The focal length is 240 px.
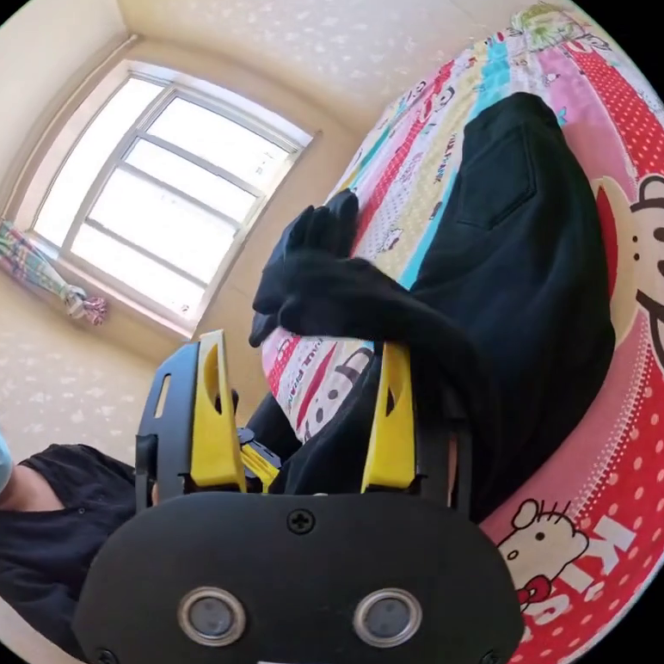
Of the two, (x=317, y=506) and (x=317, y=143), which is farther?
(x=317, y=143)

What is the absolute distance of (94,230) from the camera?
3.926 feet

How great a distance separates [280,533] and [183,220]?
2.039 metres

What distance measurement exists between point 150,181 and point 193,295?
1026 mm

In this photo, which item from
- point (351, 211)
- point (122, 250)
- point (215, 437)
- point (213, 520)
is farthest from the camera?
point (122, 250)

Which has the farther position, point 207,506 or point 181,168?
point 181,168

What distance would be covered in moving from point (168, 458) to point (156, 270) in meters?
1.987

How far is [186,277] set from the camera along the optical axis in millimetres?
1570

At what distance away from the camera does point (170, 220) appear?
1452 millimetres

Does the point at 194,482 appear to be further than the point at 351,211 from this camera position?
No

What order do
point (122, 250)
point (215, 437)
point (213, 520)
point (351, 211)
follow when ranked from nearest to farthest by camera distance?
point (213, 520), point (215, 437), point (351, 211), point (122, 250)

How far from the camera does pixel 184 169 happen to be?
1393mm

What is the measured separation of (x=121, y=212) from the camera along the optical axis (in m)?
1.272

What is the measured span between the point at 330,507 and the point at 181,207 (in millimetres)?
2072

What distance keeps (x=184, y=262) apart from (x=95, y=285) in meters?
0.732

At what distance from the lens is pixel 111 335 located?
1.289 m

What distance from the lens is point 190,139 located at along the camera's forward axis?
4.416 ft

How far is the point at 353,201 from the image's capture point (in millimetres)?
609

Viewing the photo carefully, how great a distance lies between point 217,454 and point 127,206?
2.223 m

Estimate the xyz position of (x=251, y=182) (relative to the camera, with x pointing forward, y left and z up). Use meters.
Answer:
(1.610, 0.605, 1.187)

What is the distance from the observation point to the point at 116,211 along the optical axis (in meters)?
1.250

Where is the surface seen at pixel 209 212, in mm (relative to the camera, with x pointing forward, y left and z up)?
(1538, 912, 927)

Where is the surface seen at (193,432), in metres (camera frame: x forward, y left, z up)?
(0.063, 0.043, -0.032)
